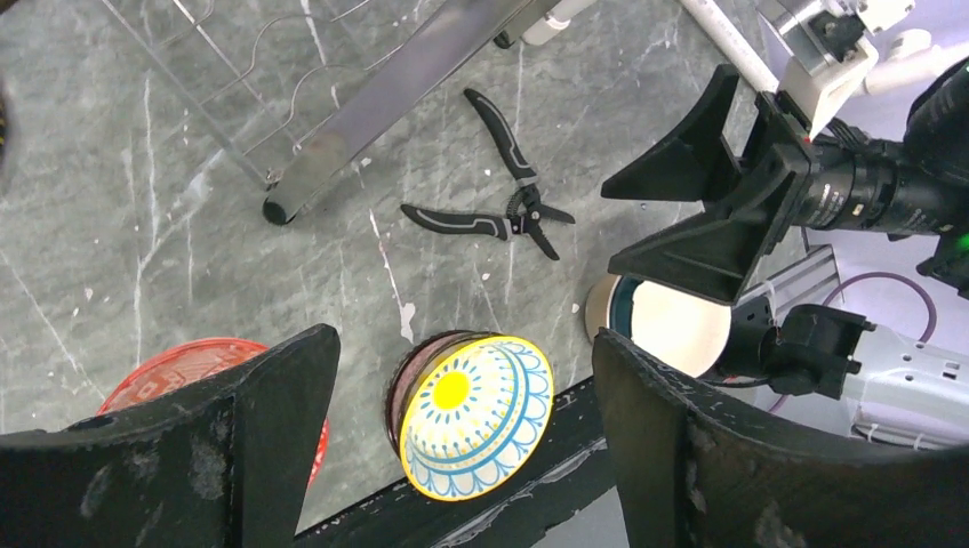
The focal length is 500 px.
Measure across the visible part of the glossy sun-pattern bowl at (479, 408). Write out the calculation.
Actual span ≈ 12.3 cm
Opposite edges: (411, 483), (542, 353)
Apparent span = √((542 − 411)² + (483 − 353)²) = 185 px
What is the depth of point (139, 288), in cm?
32.1
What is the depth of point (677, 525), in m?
0.09
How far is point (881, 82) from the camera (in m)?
0.56
